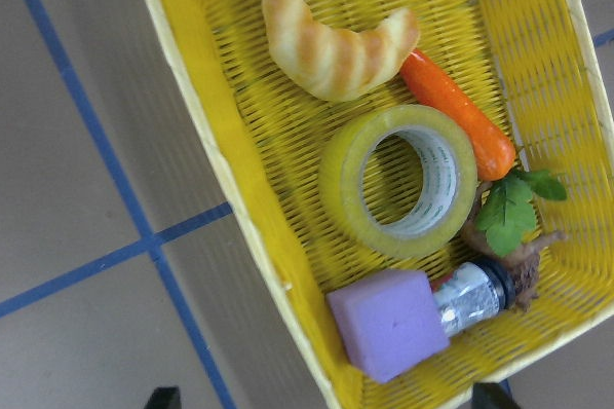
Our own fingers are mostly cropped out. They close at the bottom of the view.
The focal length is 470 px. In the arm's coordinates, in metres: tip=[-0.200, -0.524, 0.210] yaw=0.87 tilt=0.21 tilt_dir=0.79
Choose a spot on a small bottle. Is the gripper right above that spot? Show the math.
Small bottle: pixel (470, 294)
Where the gripper would land: (246, 268)
Gap right in the image ≈ 0.159 m
Gap up in the image ≈ -0.016 m
Image right, in the arm's axes = (cos(yaw), sin(yaw)) = (cos(0.87), sin(0.87)) = (0.645, 0.764)
Image up, in the arm's axes = (-sin(yaw), cos(yaw)) = (-0.764, 0.645)
Move = gap right × image right + gap up × image up = 0.159 × (0.645, 0.764) + (-0.016) × (-0.764, 0.645) = (0.115, 0.111) m
New position = tip + move = (-0.200, -0.524) + (0.115, 0.111) = (-0.085, -0.413) m
Length of the move = √(0.115² + 0.111²) = 0.160 m
Lined up (within 0.02 m)? 0.160 ≥ 0.02, so no
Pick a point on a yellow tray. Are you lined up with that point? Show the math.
Yellow tray: pixel (219, 139)
Where the gripper would land: (246, 268)
Gap right in the image ≈ -0.024 m
Gap up in the image ≈ 0.094 m
Image right, in the arm's axes = (cos(yaw), sin(yaw)) = (cos(0.87), sin(0.87)) = (0.645, 0.764)
Image up, in the arm's axes = (-sin(yaw), cos(yaw)) = (-0.764, 0.645)
Move = gap right × image right + gap up × image up = -0.024 × (0.645, 0.764) + 0.094 × (-0.764, 0.645) = (-0.087, 0.042) m
New position = tip + move = (-0.200, -0.524) + (-0.087, 0.042) = (-0.287, -0.482) m
Length of the move = √((-0.087)² + 0.042²) = 0.097 m
Lined up (within 0.02 m)? 0.097 ≥ 0.02, so no
